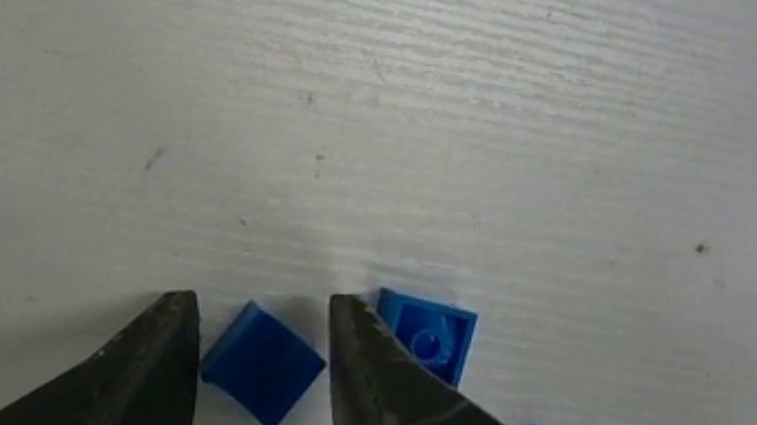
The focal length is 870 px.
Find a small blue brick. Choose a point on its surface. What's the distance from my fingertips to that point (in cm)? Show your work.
Where the fingertips would meet: pixel (274, 313), depth ≈ 14.9 cm
Small blue brick: pixel (262, 361), depth ≈ 15.2 cm
Forward = object depth - fingertip depth = 15.2 - 14.9 = 0.3 cm
Right of the fingertips ≈ -0.2 cm
Down from the fingertips ≈ 0.9 cm
Straight-line distance = sqrt(forward^2 + right^2 + down^2) = sqrt(0.3^2 + (-0.2)^2 + 0.9^2) = 1.0 cm
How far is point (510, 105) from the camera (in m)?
0.163
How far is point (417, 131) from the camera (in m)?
0.160
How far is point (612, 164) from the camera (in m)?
0.168
